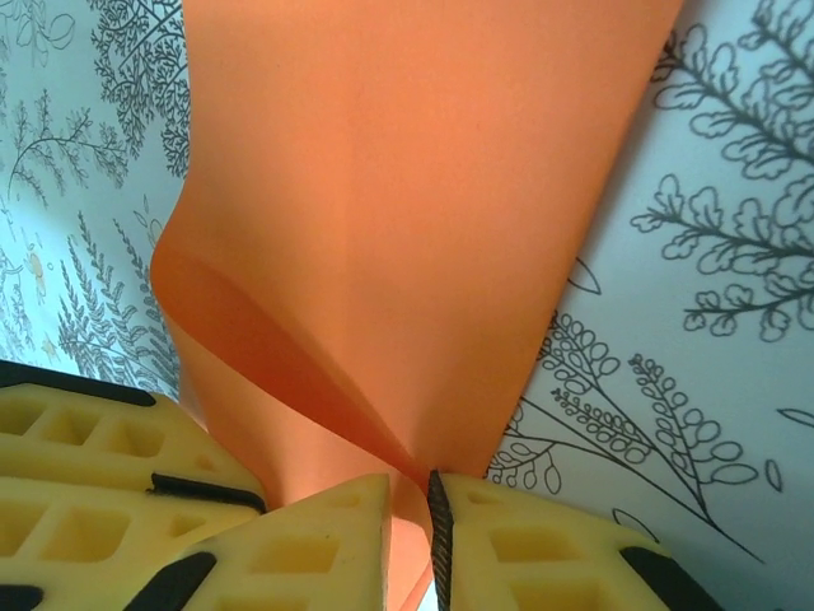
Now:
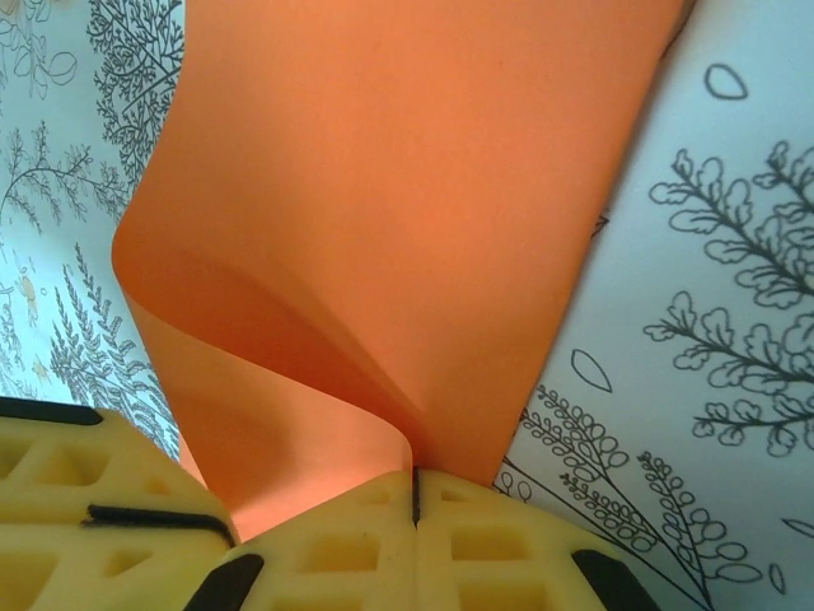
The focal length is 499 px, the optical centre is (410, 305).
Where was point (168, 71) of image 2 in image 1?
[160, 18]
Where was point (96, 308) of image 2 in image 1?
[99, 276]
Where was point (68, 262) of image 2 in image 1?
[72, 233]
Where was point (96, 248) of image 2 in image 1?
[97, 213]
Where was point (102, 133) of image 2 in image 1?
[100, 92]
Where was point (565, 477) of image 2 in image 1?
[556, 393]
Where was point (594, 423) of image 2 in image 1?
[584, 329]
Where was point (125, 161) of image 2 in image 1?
[122, 118]
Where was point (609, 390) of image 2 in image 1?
[598, 291]
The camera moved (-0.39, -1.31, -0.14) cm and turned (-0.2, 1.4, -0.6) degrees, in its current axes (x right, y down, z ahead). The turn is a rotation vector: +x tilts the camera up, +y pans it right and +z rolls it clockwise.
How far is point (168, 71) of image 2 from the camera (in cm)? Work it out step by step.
Match in image 1: (160, 18)
Lens distortion: small
Without the rotation = (160, 18) rotated by (0.2, -1.4, 0.6) degrees = (147, 9)
Disparity in y = 9 - 71 = -62 px
Pixels from centre = 9 - 305 = -296 px
Depth = (focal length · move down - pixels from centre · move ahead) / disparity = (499 · (-1.31) - (-296) · (-0.14)) / (-62) = (-653.69 - 41.44) / (-62) = -695.13 / (-62) = 11.2 cm
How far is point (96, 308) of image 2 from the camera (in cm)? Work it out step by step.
Match in image 1: (99, 276)
Lens distortion: small
Without the rotation = (99, 276) rotated by (0.2, -1.4, 0.6) degrees = (82, 270)
Disparity in y = 270 - 308 = -38 px
Pixels from centre = 270 - 305 = -35 px
Depth = (focal length · move down - pixels from centre · move ahead) / disparity = (499 · (-1.31) - (-35) · (-0.14)) / (-38) = (-653.69 - 4.9) / (-38) = -658.59 / (-38) = 17.3 cm
